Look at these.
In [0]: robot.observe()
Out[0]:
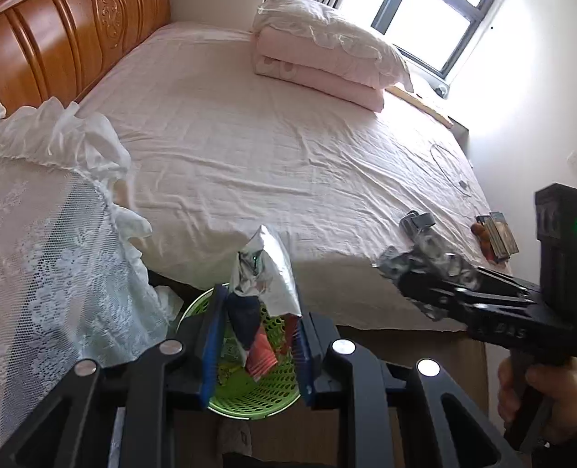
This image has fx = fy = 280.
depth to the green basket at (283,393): 20 inches.
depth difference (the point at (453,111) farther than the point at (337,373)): 74 inches.
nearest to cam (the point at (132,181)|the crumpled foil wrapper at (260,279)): The crumpled foil wrapper at (260,279).
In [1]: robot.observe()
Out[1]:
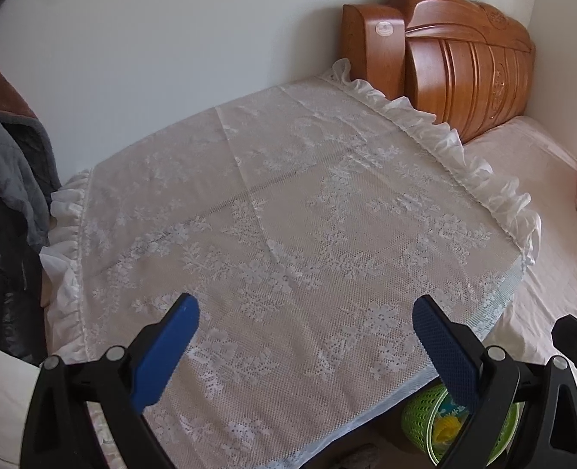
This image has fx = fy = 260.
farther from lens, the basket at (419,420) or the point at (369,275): The basket at (419,420).
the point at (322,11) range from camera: 17 inches.
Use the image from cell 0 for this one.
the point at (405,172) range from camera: 41 inches.
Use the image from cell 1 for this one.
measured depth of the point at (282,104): 19 inches.
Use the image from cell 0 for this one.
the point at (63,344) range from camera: 7 inches.
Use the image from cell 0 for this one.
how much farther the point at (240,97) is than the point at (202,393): 34 inches.
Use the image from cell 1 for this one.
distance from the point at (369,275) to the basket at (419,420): 18 inches.
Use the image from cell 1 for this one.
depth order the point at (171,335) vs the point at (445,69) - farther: The point at (445,69).
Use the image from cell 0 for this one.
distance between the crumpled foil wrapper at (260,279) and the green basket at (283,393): 19 inches.
